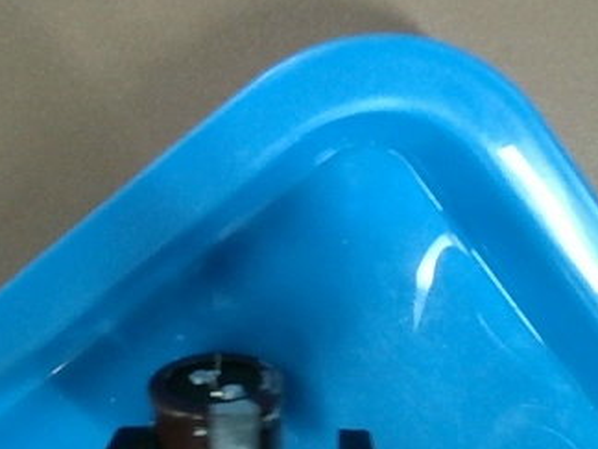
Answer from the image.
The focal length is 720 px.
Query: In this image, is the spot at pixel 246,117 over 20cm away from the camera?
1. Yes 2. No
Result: 2
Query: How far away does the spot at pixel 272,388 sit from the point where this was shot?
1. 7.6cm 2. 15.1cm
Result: 2
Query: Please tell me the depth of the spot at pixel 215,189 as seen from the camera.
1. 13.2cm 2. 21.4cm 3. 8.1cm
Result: 1
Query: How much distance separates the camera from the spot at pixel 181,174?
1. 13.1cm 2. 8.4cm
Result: 1
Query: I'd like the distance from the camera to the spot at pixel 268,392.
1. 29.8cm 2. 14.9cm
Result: 2
